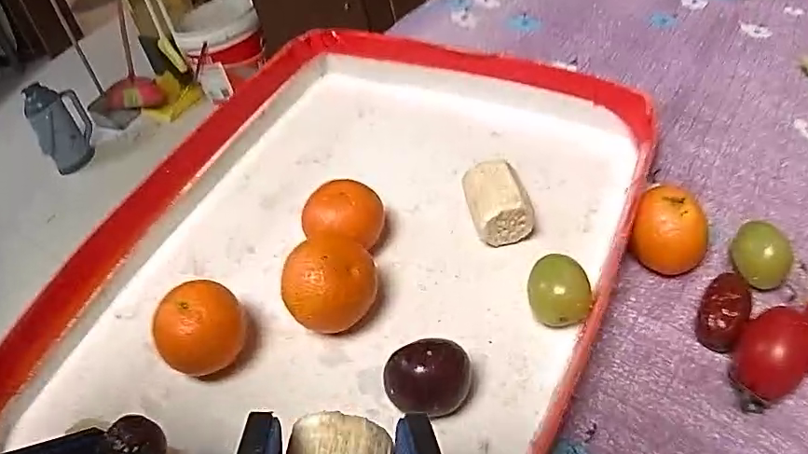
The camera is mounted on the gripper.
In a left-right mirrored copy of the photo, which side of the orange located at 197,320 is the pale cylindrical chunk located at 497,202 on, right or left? left
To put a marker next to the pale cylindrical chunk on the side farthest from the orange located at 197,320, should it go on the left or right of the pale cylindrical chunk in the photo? right
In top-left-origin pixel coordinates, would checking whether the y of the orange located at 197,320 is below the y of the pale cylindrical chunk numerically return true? no
